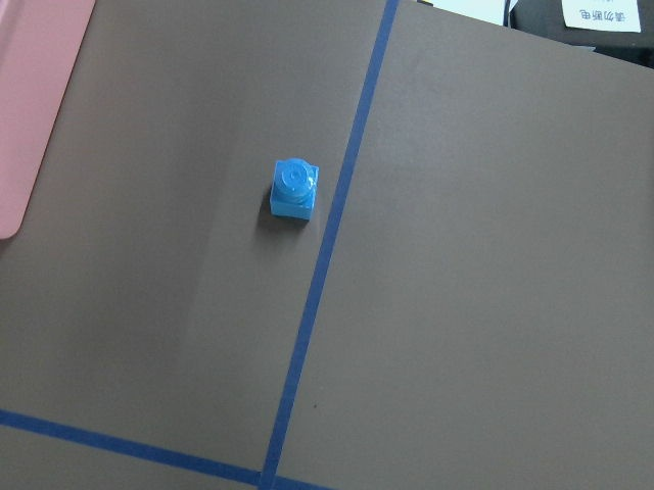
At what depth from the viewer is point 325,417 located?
1.134 ft

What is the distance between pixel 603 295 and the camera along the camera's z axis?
0.379 m

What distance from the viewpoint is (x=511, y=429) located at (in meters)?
0.355

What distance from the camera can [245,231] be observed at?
363mm

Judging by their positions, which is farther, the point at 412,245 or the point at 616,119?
the point at 616,119

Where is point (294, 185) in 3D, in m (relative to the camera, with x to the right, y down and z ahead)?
(-0.022, -0.039, 0.315)

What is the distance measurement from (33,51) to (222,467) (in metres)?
0.309

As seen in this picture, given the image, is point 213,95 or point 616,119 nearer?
point 213,95

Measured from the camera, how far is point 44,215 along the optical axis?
352 millimetres

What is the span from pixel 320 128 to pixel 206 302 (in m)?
0.164

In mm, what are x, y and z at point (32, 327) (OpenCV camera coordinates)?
(-212, 60, 338)

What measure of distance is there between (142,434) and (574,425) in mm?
320

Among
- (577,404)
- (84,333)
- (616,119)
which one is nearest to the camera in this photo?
(84,333)

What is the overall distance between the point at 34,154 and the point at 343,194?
0.751 feet

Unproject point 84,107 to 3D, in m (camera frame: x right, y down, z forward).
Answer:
(-0.190, -0.106, 0.368)

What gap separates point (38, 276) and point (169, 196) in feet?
0.359

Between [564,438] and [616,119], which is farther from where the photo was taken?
[616,119]

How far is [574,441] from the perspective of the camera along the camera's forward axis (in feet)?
1.174

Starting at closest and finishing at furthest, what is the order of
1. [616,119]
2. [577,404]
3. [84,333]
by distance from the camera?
[84,333], [577,404], [616,119]

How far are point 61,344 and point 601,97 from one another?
477 mm

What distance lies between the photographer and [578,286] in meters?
0.379

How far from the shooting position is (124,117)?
370mm

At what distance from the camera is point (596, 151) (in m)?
0.400
